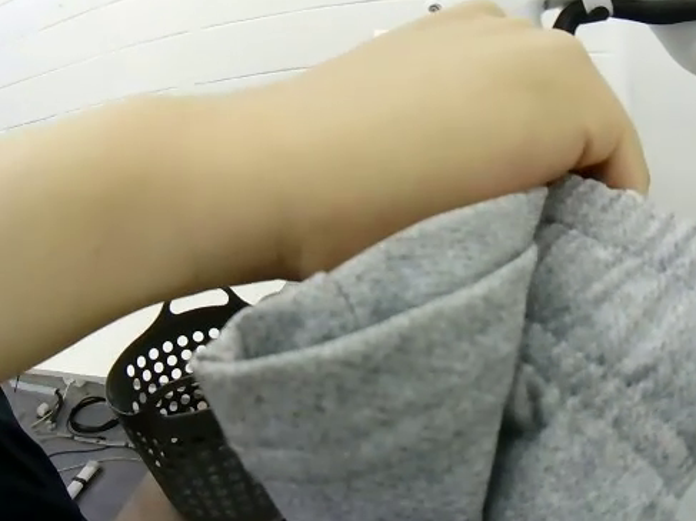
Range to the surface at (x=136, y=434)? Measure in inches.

Estimated at 19.4 in.

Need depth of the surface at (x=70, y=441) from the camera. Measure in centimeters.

About 189.3 cm from the camera.

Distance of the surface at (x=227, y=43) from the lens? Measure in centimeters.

The surface at (x=227, y=43) sits about 156.7 cm away.

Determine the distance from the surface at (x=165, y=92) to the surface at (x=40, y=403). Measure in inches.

That's roughly 63.4 in.

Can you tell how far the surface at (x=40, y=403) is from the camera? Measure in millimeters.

I'd say 2140 mm.

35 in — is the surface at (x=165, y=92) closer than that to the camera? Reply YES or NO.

NO

